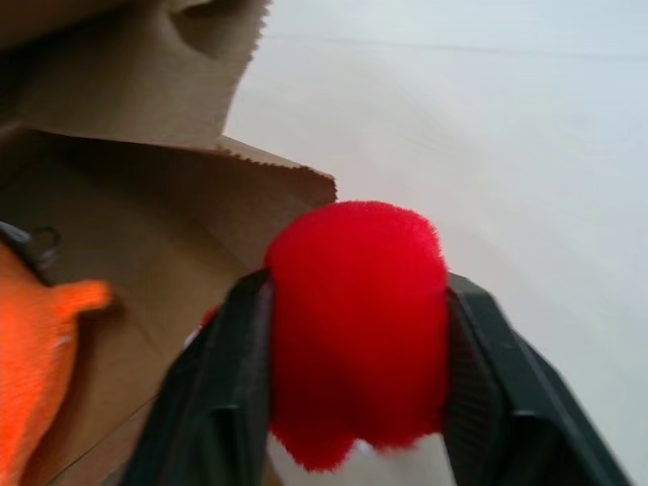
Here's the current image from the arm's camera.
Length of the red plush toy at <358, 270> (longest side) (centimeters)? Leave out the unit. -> 4.7
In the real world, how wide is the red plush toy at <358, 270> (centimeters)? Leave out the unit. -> 3.2
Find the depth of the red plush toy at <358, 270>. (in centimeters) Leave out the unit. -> 7.3
